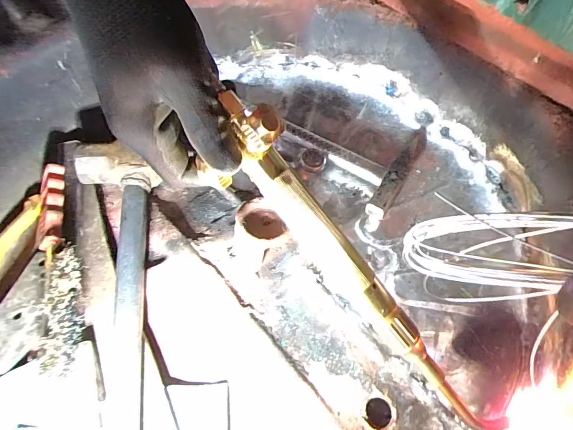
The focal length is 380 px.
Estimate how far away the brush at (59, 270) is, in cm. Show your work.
Edges: (63, 167), (62, 377)
Real size across the view ≈ 20.8 cm
Apparent size = √((63 - 62)² + (377 - 167)²) = 210 px
Depth = focal length · real size / apparent size = 380 · 20.8 / 210 = 37.6 cm
